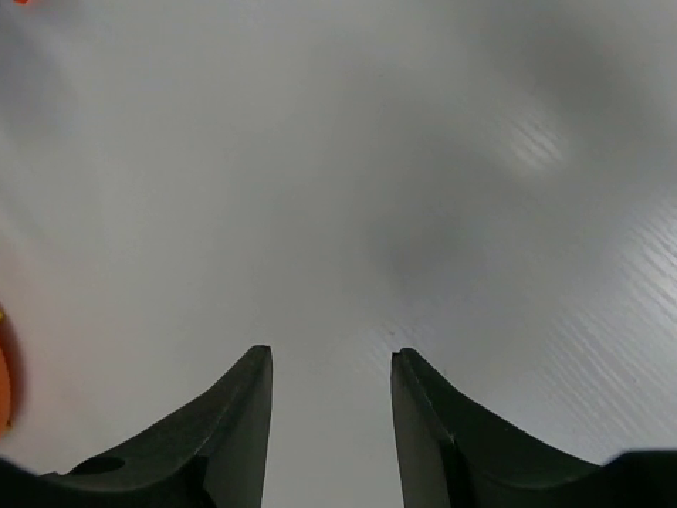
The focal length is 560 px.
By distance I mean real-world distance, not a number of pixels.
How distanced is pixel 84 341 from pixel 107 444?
0.073 m

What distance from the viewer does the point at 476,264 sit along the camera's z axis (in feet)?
0.810

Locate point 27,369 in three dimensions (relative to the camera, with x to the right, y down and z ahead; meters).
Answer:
(-0.214, 0.080, 0.379)

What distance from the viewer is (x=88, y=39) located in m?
0.303

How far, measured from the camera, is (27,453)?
39.8 cm

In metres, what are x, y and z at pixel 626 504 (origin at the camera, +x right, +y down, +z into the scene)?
(0.019, 0.017, 0.037)

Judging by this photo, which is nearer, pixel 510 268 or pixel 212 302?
pixel 510 268

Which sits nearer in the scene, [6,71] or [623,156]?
[623,156]

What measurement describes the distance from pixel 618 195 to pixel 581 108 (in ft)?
0.121

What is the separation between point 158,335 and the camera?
32.7 cm

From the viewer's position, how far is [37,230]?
0.348 meters

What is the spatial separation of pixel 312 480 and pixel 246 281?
117 millimetres

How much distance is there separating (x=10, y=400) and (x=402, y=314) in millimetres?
304

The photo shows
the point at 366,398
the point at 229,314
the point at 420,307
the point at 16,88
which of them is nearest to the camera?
the point at 420,307

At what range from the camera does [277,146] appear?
273mm

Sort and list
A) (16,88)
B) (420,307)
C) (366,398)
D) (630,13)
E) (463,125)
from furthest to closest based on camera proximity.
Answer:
(16,88)
(366,398)
(420,307)
(463,125)
(630,13)

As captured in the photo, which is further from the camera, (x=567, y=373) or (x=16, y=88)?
(x=16, y=88)

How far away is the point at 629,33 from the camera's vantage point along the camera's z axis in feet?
0.683

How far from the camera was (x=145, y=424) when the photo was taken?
1.137 ft

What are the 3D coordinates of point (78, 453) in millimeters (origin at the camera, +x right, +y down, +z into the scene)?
(-179, 137, 376)

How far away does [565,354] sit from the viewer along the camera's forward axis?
0.785 feet

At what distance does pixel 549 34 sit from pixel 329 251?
132 mm

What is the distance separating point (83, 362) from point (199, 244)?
129 mm
